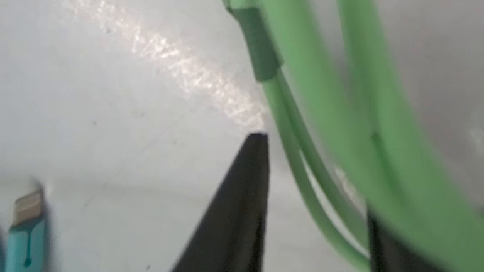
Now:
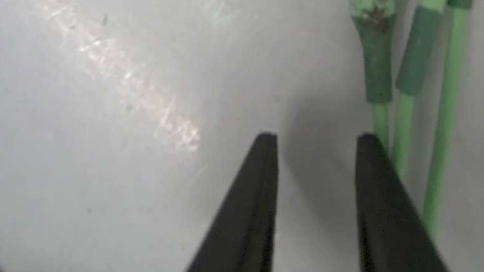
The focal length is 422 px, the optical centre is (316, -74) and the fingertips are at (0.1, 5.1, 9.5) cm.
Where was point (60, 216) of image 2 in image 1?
[73, 130]
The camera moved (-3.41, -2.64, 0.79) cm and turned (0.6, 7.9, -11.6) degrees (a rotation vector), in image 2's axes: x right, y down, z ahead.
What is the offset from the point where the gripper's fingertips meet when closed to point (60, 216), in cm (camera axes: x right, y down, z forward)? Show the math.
Same point in image 1: (73, 130)
Lens distortion: small
Corrected for the turn = (73, 130) rotated by (-0.6, -7.9, 11.6) degrees = (-55, 92)
Disparity in y = 92 - 216 = -124 px
Pixels from centre = 92 - (-74) = 166 px
Depth = (focal length · move down - pixels from centre · move ahead) / disparity = (422 · (-2.64) - 166 · 0.79) / (-124) = (-1114.08 - 131.14) / (-124) = -1245.22 / (-124) = 10.0 cm
Right of the camera ≈ -6.1 cm
Down from the camera ≈ 6.4 cm
From the fingertips = (right, down, depth) - fingertips = (-6.1, 6.4, 10.0) - (0.1, 5.1, 9.5) = (-6.2, 1.3, 0.5) cm
Between the fingers? no
